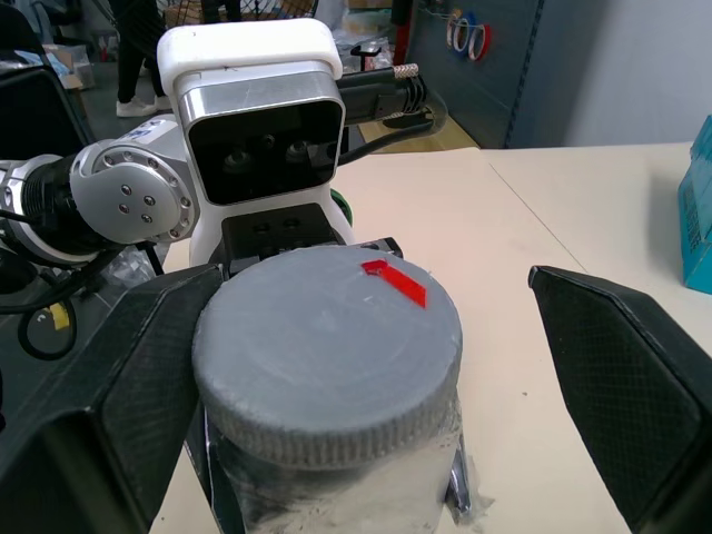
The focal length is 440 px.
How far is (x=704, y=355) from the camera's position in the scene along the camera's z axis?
61mm

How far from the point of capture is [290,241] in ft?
0.477

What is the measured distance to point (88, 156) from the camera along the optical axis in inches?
8.27

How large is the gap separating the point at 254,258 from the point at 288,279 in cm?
6.1

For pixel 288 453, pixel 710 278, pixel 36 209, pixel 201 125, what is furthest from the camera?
pixel 710 278

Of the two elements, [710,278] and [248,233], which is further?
[710,278]

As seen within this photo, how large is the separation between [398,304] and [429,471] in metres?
0.031

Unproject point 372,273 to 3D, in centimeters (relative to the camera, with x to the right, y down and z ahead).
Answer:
(0.5, 0.2, 8.8)

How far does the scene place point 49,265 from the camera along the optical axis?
26.3 centimetres

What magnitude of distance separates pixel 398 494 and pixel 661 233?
0.495 meters

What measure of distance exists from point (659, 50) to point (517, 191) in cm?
63.5

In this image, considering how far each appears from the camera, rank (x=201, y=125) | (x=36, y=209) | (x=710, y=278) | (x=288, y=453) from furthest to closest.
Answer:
(x=710, y=278), (x=36, y=209), (x=201, y=125), (x=288, y=453)

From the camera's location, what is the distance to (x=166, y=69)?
0.113m

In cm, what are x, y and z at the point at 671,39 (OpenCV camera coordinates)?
(62.1, -43.3, 84.1)

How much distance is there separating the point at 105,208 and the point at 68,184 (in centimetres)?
2.5

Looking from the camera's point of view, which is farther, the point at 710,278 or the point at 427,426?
the point at 710,278

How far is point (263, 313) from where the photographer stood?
8.1 centimetres

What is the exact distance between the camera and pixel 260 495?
0.075 meters

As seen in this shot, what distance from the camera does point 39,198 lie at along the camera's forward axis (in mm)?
230

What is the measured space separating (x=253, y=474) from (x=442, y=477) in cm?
3.8

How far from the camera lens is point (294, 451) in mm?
64

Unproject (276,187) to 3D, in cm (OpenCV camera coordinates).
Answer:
(-2.3, -2.5, 14.4)

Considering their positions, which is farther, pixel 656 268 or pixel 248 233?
pixel 656 268
